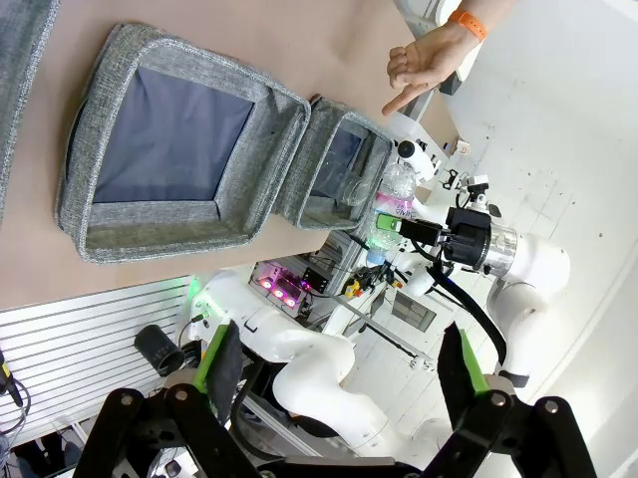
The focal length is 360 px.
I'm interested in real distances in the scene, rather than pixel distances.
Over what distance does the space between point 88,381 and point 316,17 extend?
850 millimetres

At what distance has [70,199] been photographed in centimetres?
28.2

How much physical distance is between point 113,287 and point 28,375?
0.348m

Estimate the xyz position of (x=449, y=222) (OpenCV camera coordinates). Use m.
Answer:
(0.199, -0.034, 0.554)

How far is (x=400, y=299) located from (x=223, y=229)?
2.404 metres

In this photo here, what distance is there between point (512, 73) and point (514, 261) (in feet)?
10.688

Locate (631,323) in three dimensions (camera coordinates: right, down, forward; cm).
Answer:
(236.8, 61.2, 201.6)

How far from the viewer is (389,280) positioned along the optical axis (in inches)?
100.94

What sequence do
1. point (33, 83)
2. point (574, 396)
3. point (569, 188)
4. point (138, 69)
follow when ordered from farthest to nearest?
point (569, 188)
point (574, 396)
point (138, 69)
point (33, 83)

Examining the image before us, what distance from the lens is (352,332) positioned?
259.8 centimetres

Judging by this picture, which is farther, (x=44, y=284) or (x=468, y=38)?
(x=468, y=38)

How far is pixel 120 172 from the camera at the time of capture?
354 mm

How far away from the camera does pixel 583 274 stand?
9.166ft

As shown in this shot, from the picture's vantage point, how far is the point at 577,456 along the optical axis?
6.7 centimetres

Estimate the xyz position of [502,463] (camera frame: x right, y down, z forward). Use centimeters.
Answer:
(157.3, 193.4, 250.1)

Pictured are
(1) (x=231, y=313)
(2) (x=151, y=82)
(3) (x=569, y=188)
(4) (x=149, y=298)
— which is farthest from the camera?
(3) (x=569, y=188)

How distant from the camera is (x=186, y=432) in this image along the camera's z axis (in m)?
0.082

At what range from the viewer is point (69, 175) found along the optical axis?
279 mm

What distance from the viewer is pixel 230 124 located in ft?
1.506

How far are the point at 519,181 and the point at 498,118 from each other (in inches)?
25.78

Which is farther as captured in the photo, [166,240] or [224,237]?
[224,237]

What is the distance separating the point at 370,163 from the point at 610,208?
3172 mm
